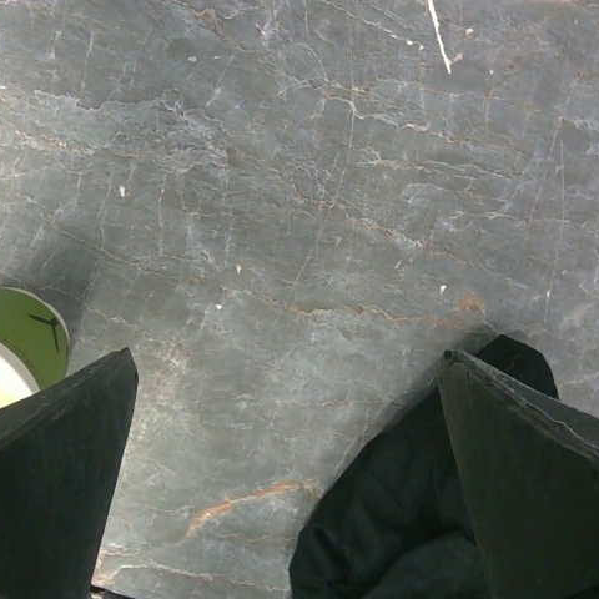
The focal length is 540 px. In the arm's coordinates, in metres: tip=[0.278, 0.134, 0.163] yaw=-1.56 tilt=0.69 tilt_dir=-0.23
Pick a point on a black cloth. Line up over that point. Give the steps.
Black cloth: pixel (384, 548)
Where the gripper would land: (233, 269)
Error right in the image ≈ 0.080 m
Error up in the image ≈ -0.159 m
Image right, in the arm's axes = (cos(yaw), sin(yaw)) = (cos(-1.56), sin(-1.56)) = (0.011, -1.000)
Image up, in the arm's axes = (-sin(yaw), cos(yaw)) = (1.000, 0.011)
Move = error right * image right + error up * image up = 0.080 * (0.011, -1.000) + (-0.159) * (1.000, 0.011) = (-0.158, -0.082) m
Target = tip + move = (0.278, 0.134) + (-0.158, -0.082) = (0.120, 0.052) m
Distance to move = sqrt((-0.158)^2 + (-0.082)^2) = 0.178 m
Lined up before moving (within 0.02 m)? 0.178 >= 0.02, so no
